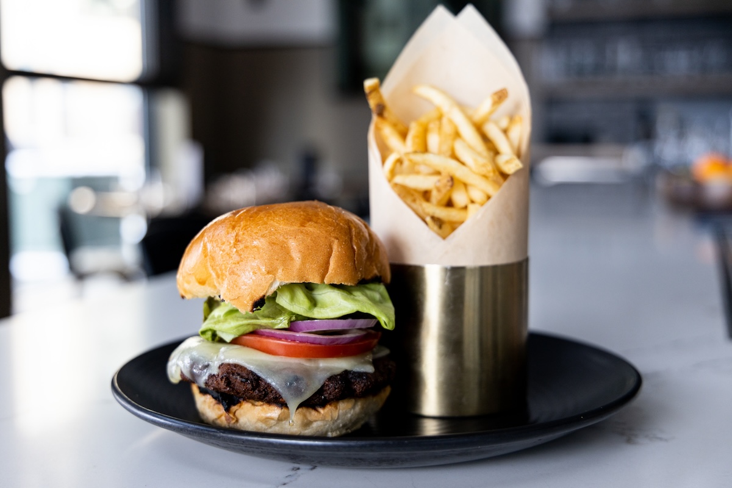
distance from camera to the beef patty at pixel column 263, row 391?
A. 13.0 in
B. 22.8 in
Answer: B
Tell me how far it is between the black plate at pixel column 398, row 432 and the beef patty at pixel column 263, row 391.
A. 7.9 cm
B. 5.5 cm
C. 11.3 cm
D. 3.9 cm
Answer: A
